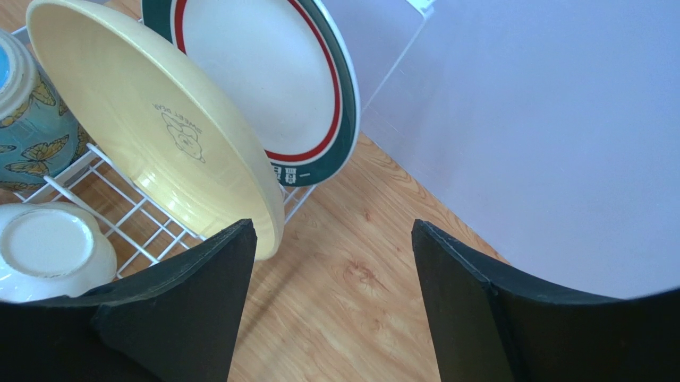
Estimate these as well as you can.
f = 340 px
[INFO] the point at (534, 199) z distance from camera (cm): 36.3
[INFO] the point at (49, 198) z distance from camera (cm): 29.4
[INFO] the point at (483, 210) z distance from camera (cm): 42.6
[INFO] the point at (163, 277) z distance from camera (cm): 8.5
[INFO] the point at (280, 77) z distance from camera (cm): 27.3
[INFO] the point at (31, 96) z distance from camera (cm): 22.0
